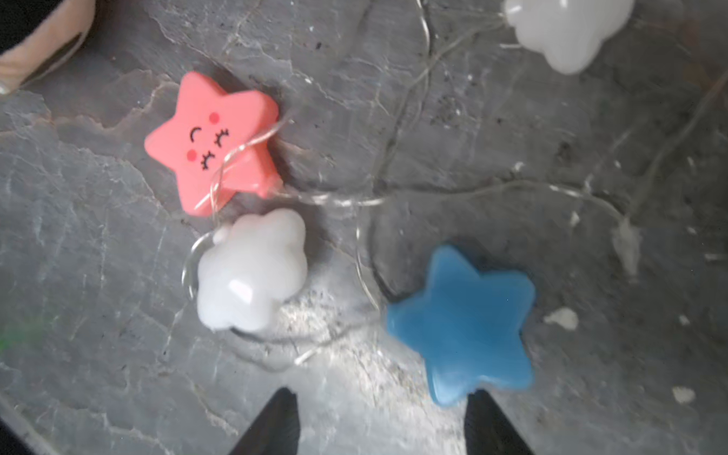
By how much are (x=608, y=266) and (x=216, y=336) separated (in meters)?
0.174

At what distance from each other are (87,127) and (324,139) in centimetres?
12.0

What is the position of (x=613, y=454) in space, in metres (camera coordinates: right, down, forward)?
(0.101, 0.085, 0.147)

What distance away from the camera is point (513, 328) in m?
0.136

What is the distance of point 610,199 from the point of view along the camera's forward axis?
0.141 m

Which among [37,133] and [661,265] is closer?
[661,265]

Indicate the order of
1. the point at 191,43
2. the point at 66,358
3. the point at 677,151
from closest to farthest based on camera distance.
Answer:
the point at 677,151, the point at 191,43, the point at 66,358

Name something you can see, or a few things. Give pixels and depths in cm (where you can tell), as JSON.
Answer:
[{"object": "white cloud", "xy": [251, 270], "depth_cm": 14.6}, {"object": "string light", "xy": [330, 199]}, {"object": "dark blue star", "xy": [465, 329], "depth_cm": 14.0}, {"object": "pink star", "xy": [216, 143], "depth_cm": 15.4}]

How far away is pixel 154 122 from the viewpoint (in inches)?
6.99

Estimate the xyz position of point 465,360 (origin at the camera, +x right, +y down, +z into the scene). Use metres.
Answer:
(0.039, 0.047, 0.141)

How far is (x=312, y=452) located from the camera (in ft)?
0.564

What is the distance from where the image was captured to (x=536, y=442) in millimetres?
153

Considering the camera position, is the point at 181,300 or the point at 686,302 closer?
the point at 686,302

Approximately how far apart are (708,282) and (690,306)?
0.037 feet

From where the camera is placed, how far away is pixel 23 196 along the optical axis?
0.193m

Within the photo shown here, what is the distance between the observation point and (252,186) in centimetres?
15.5

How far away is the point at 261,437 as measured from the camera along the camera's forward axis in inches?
3.15

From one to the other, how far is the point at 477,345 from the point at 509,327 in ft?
0.044
